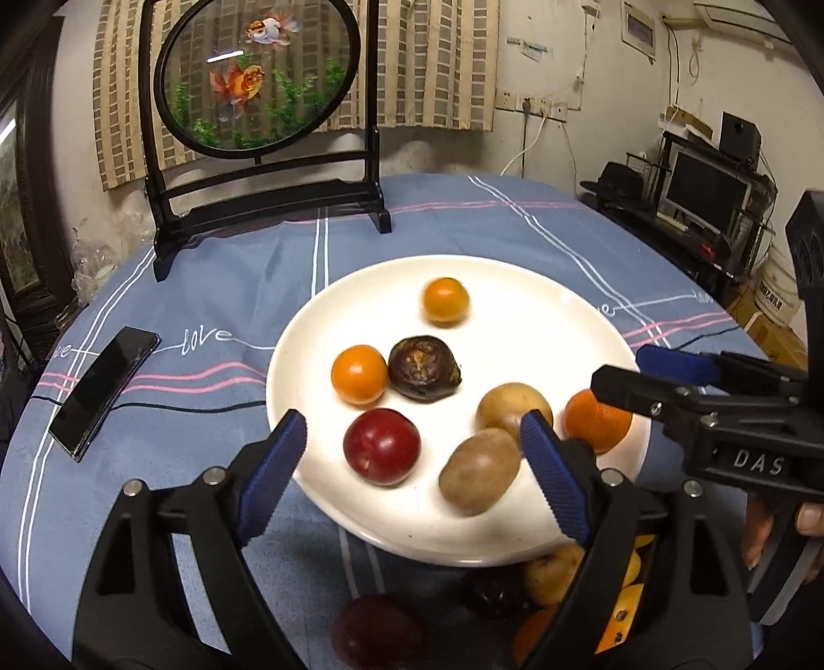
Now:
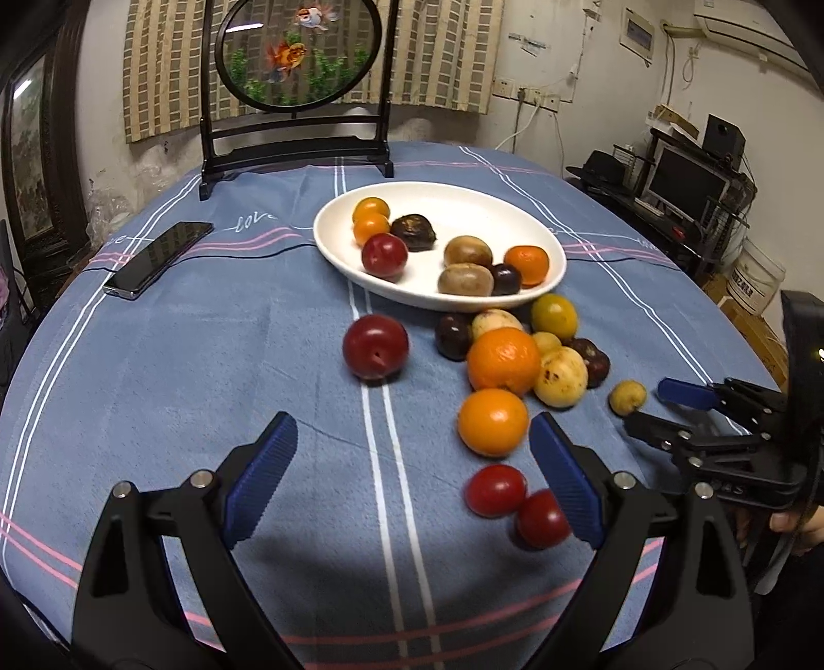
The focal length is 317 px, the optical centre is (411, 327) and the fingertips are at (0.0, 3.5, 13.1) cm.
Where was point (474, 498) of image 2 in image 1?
out of view
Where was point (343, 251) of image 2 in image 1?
[314, 409]
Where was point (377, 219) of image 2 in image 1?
[367, 362]
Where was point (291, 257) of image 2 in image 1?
[245, 421]
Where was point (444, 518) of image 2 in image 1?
out of view
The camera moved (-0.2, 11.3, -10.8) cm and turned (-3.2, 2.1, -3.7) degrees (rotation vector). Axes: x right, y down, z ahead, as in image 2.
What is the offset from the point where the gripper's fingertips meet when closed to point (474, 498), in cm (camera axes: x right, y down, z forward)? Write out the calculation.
Match in image 1: out of view, so can't triangulate
Depth ≈ 13.2 cm
Right of the camera ≈ 2.9 cm
Down from the camera ≈ 8.1 cm
Offset = (right, down, depth) − fingertips = (2.9, 8.1, 13.2) − (0.0, 3.5, 13.1) = (2.9, 4.6, 0.1) cm
Between the fingers? no
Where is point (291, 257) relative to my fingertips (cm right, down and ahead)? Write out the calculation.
Match in image 1: (245, 421)
Lens distortion: too large to triangulate
Depth ≈ 29.1 cm
Right of the camera ≈ -11.9 cm
Down from the camera ≈ -6.8 cm
Offset = (right, down, depth) − fingertips = (-11.9, -6.8, 29.1) − (0.0, 3.5, 13.1) = (-11.9, -10.3, 16.0) cm
Between the fingers? no
